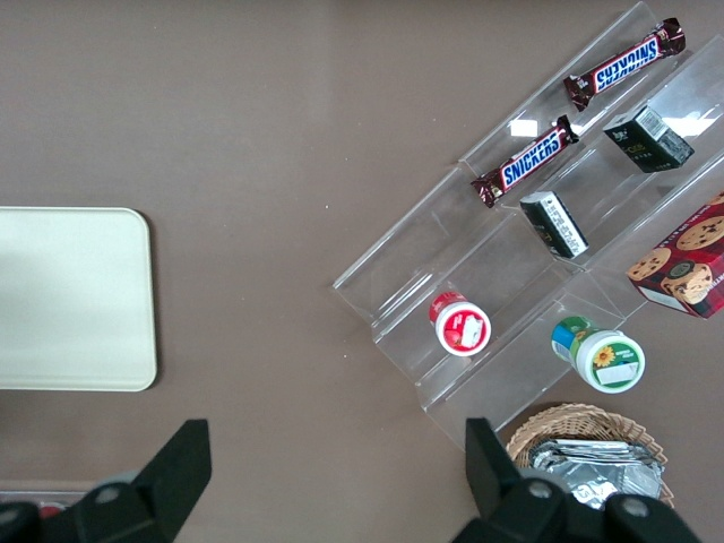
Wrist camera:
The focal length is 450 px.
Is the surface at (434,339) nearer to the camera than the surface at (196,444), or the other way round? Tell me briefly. The surface at (196,444) is the nearer one.
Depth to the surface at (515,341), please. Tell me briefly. 0.527 metres from the camera.
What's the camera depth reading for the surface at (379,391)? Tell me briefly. About 0.635 metres.
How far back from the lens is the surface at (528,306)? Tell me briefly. Close to 0.602 metres.
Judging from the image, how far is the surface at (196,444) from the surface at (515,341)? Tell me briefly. My estimate is 0.457 metres.
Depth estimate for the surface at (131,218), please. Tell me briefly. The surface at (131,218) sits about 0.604 metres away.
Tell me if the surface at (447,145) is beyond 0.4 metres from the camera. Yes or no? Yes.
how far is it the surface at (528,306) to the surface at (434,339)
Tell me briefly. Roughly 0.134 metres.
